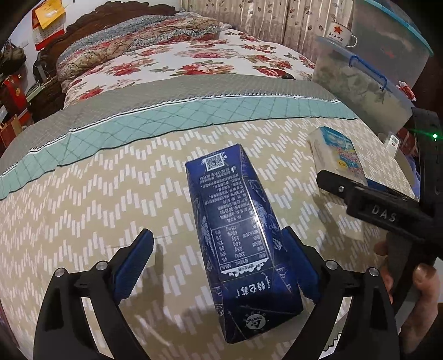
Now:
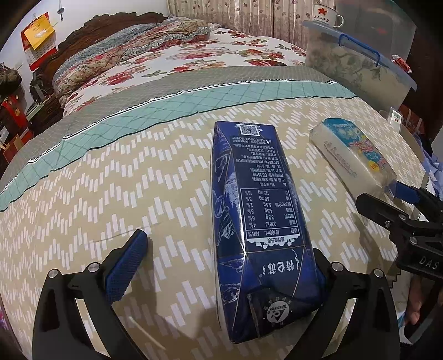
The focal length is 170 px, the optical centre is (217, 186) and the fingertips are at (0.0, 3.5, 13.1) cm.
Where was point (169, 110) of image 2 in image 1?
[184, 117]
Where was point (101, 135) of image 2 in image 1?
[112, 134]
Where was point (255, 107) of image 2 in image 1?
[265, 124]
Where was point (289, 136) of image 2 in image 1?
[295, 159]
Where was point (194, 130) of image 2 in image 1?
[210, 143]
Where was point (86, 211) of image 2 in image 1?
[101, 215]
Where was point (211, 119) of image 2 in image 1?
[225, 134]
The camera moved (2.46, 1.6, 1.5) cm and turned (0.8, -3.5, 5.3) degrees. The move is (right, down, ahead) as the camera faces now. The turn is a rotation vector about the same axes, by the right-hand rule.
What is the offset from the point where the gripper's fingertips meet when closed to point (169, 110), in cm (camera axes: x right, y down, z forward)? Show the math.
Same point in image 1: (184, 117)
Lens distortion: too large to triangulate
Estimated depth: about 21.7 cm
Right of the camera: about -6.7 cm
Down from the camera: about -10.8 cm
Offset = (right, down, depth) - fingertips = (-6.7, -10.8, 21.7) - (0.0, 3.5, 13.1) = (-6.7, -14.3, 8.6) cm
Between the fingers? no
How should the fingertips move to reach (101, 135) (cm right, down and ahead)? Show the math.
Same point in image 1: (112, 134)
Lens distortion: too large to triangulate
Estimated depth: about 19.2 cm
Right of the camera: about -16.4 cm
Down from the camera: about -7.2 cm
Offset = (right, down, depth) - fingertips = (-16.4, -7.2, 19.2) - (0.0, 3.5, 13.1) = (-16.4, -10.7, 6.1) cm
Between the fingers? no
